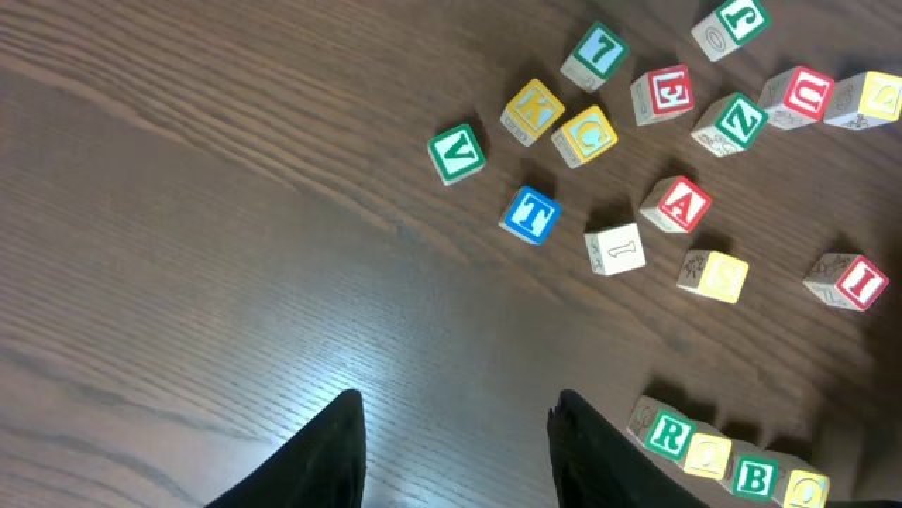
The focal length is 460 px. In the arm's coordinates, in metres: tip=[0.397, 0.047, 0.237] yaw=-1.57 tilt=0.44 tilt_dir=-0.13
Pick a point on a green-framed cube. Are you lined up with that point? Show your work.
Green-framed cube: pixel (455, 153)
Where the gripper would land: (432, 295)
Gap right in the image ≈ 0.014 m
Gap up in the image ≈ 0.098 m
Image right, in the arm's axes = (cos(yaw), sin(yaw)) = (cos(-1.57), sin(-1.57)) = (0.001, -1.000)
Image up, in the arm's axes = (-sin(yaw), cos(yaw)) = (1.000, 0.001)
Move = gap right × image right + gap up × image up = 0.014 × (0.001, -1.000) + 0.098 × (1.000, 0.001) = (0.098, -0.014) m
New position = tip + move = (0.397, 0.047) + (0.098, -0.014) = (0.495, 0.033) m
Distance to move = √(0.098² + (-0.014)²) = 0.099 m
Lined up (within 0.02 m)? 0.099 ≥ 0.02, so no
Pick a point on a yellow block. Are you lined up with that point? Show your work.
Yellow block: pixel (725, 274)
Where the gripper would land: (432, 295)
Gap right in the image ≈ 0.202 m
Gap up in the image ≈ 0.019 m
Image right, in the arm's axes = (cos(yaw), sin(yaw)) = (cos(-1.57), sin(-1.57)) = (0.001, -1.000)
Image up, in the arm's axes = (-sin(yaw), cos(yaw)) = (1.000, 0.001)
Move = gap right × image right + gap up × image up = 0.202 × (0.001, -1.000) + 0.019 × (1.000, 0.001) = (0.019, -0.202) m
New position = tip + move = (0.397, 0.047) + (0.019, -0.202) = (0.416, -0.155) m
Distance to move = √(0.019² + (-0.202)²) = 0.203 m
Lined up (within 0.02 m)? 0.203 ≥ 0.02, so no
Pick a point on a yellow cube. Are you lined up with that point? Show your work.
Yellow cube: pixel (584, 138)
Where the gripper would land: (432, 295)
Gap right in the image ≈ 0.100 m
Gap up in the image ≈ 0.109 m
Image right, in the arm's axes = (cos(yaw), sin(yaw)) = (cos(-1.57), sin(-1.57)) = (0.001, -1.000)
Image up, in the arm's axes = (-sin(yaw), cos(yaw)) = (1.000, 0.001)
Move = gap right × image right + gap up × image up = 0.100 × (0.001, -1.000) + 0.109 × (1.000, 0.001) = (0.109, -0.100) m
New position = tip + move = (0.397, 0.047) + (0.109, -0.100) = (0.506, -0.053) m
Distance to move = √(0.109² + (-0.100)²) = 0.148 m
Lined up (within 0.02 m)? 0.148 ≥ 0.02, so no
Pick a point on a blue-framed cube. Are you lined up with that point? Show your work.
Blue-framed cube: pixel (533, 210)
Where the gripper would land: (432, 295)
Gap right in the image ≈ 0.066 m
Gap up in the image ≈ 0.060 m
Image right, in the arm's axes = (cos(yaw), sin(yaw)) = (cos(-1.57), sin(-1.57)) = (0.001, -1.000)
Image up, in the arm's axes = (-sin(yaw), cos(yaw)) = (1.000, 0.001)
Move = gap right × image right + gap up × image up = 0.066 × (0.001, -1.000) + 0.060 × (1.000, 0.001) = (0.060, -0.066) m
New position = tip + move = (0.397, 0.047) + (0.060, -0.066) = (0.457, -0.019) m
Distance to move = √(0.060² + (-0.066)²) = 0.089 m
Lined up (within 0.02 m)? 0.089 ≥ 0.02, so no
